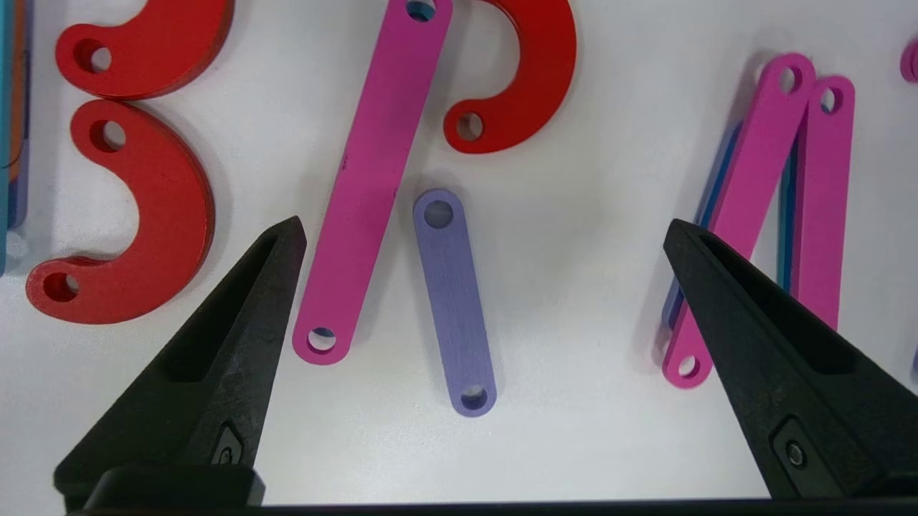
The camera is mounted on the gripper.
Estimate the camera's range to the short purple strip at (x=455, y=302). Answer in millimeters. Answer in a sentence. From the viewpoint of this photo, the short purple strip at (x=455, y=302) is 167 mm away.
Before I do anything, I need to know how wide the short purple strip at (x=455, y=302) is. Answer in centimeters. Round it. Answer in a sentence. In reality, the short purple strip at (x=455, y=302) is 2 cm wide.
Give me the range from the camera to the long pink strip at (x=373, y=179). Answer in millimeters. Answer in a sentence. The z-distance from the camera to the long pink strip at (x=373, y=179) is 153 mm.
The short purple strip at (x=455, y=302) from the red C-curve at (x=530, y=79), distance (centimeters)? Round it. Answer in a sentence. The actual distance between the short purple strip at (x=455, y=302) and the red C-curve at (x=530, y=79) is close to 8 cm.
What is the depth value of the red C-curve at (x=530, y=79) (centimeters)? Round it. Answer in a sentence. The red C-curve at (x=530, y=79) lies at roughly 16 cm from the camera.
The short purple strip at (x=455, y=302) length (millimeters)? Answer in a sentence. The overall length of the short purple strip at (x=455, y=302) works out to 87 mm.
